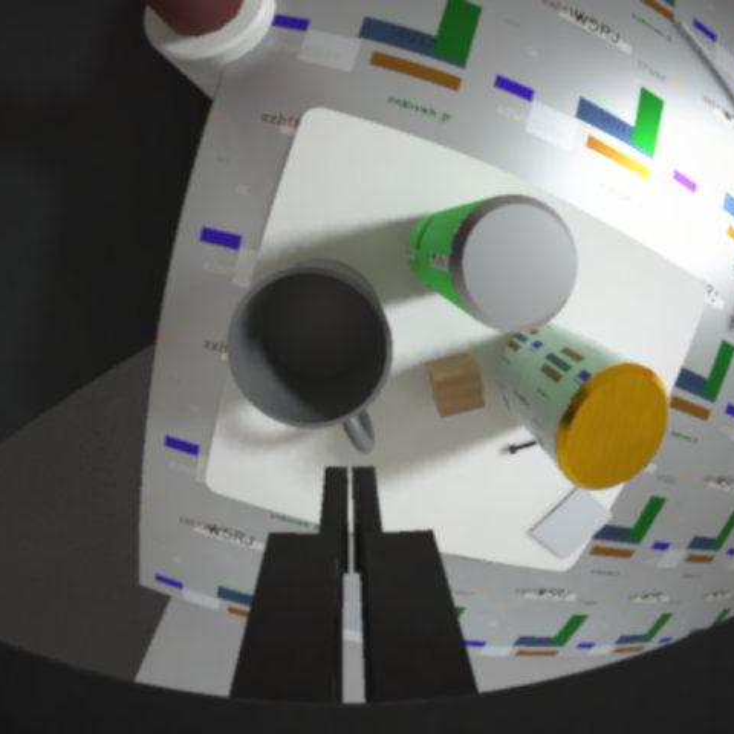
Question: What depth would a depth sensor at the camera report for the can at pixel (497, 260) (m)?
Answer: Maybe 0.148 meters.

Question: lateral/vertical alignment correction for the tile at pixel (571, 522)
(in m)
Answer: Slide 0.197 meters right and 0.149 meters down.

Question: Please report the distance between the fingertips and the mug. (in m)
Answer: Distance is 0.171 meters.

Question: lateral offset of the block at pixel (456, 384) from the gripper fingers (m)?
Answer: From here, 0.069 meters right.

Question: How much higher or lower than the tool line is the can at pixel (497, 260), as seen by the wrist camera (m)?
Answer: About 0.069 meters up.

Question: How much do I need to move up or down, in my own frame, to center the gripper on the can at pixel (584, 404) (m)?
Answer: Move 0.004 meters up.

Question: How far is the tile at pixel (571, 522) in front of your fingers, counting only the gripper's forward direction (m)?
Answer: Roughly 0.172 meters ahead of the tips.

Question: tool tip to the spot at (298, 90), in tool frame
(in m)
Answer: Go 0.032 meters left, 0.182 meters up and 0.170 meters forward.

